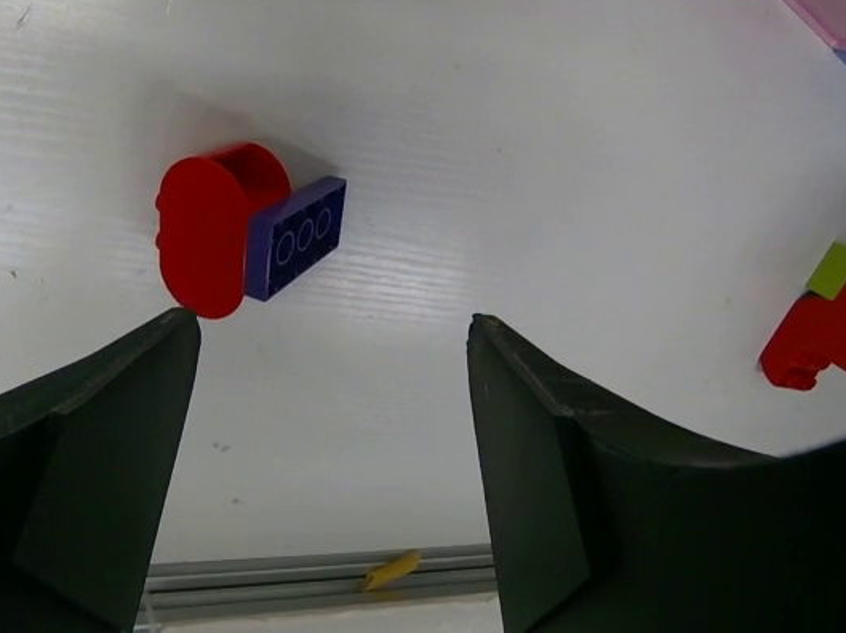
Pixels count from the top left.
[request] If the lime-green brick at (832, 274)'s image x-coordinate (increasing rightward) were mistakenly reported using the dark blue lego at (295, 232)'s, would the value be too small or too large?
(1) too small
(2) too large
[reply] 1
[request] If this photo were rotated 90 degrees counterclockwise, would the dark blue lego at (295, 232) end up below or above the lime-green brick at (832, 274)?
(1) above
(2) below
[reply] 2
[request] Suppose a person claims the lime-green brick at (832, 274) is farther from the lens than the dark blue lego at (295, 232). Is that person wrong or right?
(1) wrong
(2) right
[reply] 2
